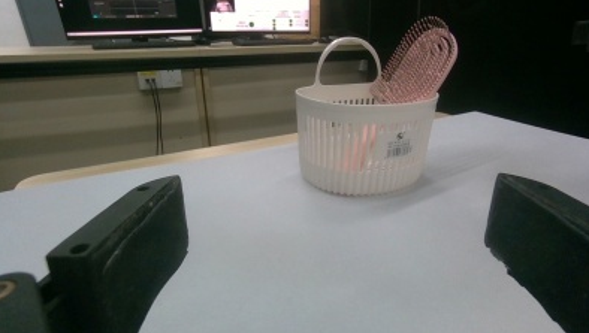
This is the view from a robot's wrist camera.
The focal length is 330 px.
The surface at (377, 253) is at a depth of two hundred sixty millimetres.
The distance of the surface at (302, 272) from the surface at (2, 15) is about four thousand four hundred sixty-two millimetres.
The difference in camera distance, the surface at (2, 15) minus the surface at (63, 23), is one thousand eight hundred twenty-eight millimetres.
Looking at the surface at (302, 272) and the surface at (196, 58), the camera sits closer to the surface at (302, 272).
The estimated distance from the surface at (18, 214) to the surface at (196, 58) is one thousand one hundred seventy-nine millimetres.
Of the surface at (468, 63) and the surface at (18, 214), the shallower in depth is the surface at (18, 214).
